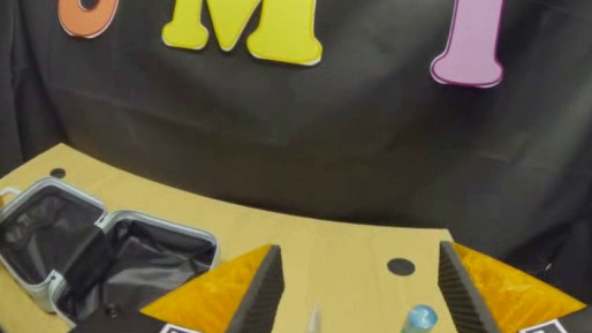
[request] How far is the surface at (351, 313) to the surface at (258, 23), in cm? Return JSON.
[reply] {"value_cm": 66.3}
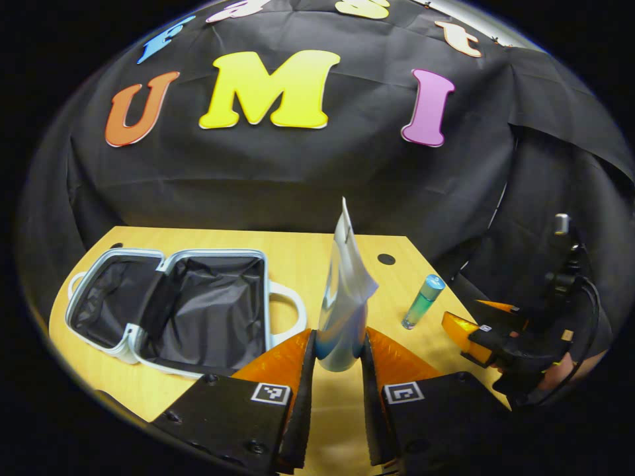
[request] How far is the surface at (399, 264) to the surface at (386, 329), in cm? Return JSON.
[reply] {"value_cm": 24.1}
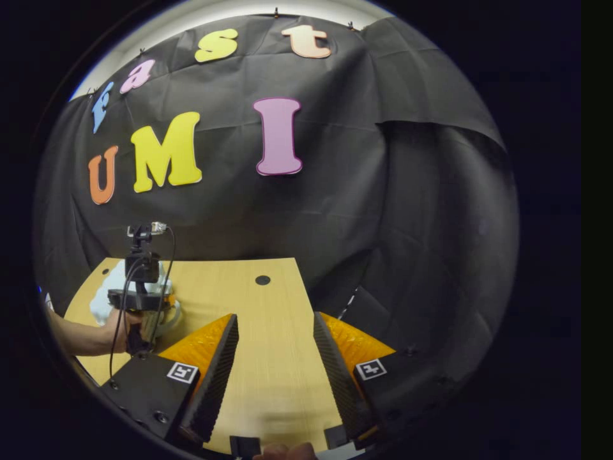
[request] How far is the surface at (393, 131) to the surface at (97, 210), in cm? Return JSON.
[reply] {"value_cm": 144.4}
